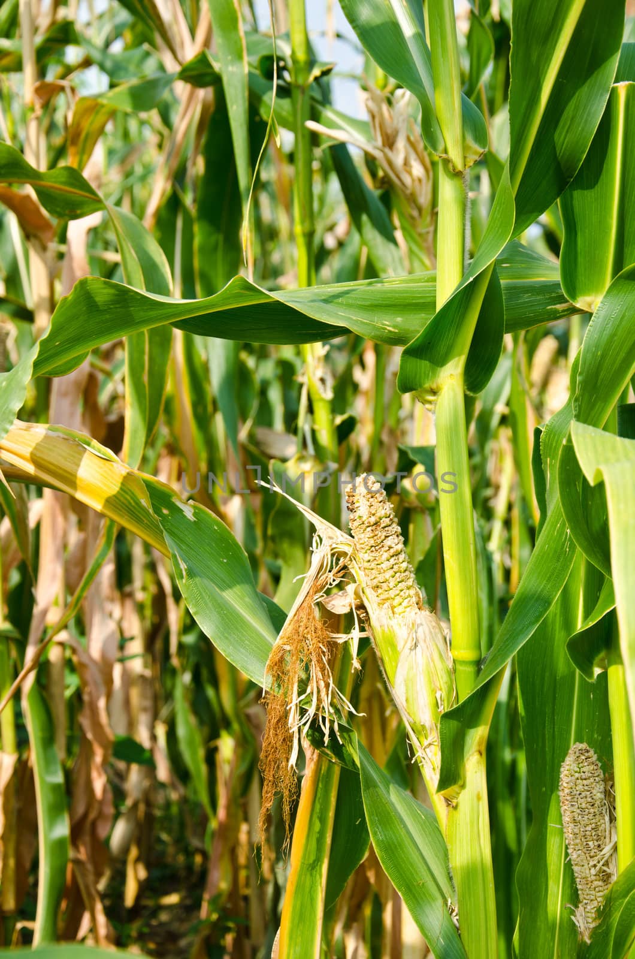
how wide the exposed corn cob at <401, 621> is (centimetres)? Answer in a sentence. I'd put it at 3.9 cm.
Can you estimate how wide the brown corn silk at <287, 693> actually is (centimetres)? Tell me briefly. About 4.1 cm.
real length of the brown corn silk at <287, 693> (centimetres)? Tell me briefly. Best guess, 19.1 cm.
